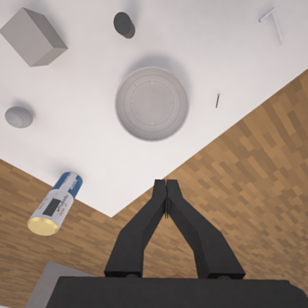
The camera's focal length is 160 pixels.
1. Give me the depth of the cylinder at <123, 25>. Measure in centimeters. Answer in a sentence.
The cylinder at <123, 25> sits 19.4cm from the camera.
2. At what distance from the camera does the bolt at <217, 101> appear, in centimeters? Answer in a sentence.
The bolt at <217, 101> sits 29.8cm from the camera.
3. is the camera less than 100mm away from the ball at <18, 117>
no
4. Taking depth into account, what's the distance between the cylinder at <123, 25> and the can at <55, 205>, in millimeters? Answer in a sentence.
The segment joining the cylinder at <123, 25> and the can at <55, 205> has a length of 317mm.
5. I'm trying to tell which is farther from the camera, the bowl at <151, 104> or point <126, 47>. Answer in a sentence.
Between the bowl at <151, 104> and point <126, 47>, the object deeper in the scene is the bowl at <151, 104>.
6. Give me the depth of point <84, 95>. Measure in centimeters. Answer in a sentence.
Relative to the camera, point <84, 95> sits at a depth of 29.1cm.
